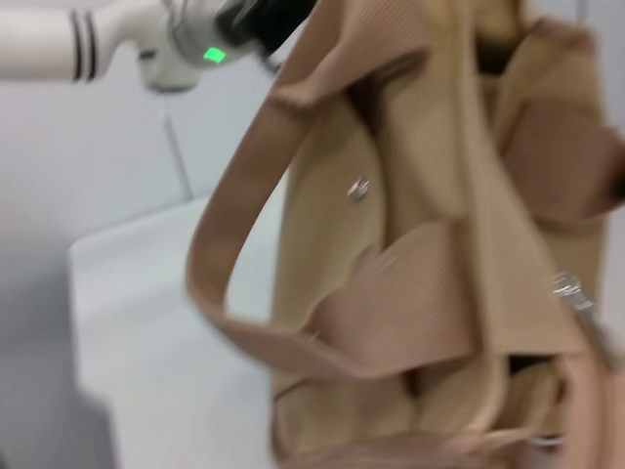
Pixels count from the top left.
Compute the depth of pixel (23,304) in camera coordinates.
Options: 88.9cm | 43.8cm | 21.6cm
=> 88.9cm
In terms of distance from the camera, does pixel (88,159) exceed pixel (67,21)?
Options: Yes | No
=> Yes
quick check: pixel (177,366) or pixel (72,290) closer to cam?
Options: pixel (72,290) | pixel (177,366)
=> pixel (177,366)
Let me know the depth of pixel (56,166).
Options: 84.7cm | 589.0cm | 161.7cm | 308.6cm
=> 84.7cm
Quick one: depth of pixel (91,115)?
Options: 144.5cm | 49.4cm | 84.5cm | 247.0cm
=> 84.5cm
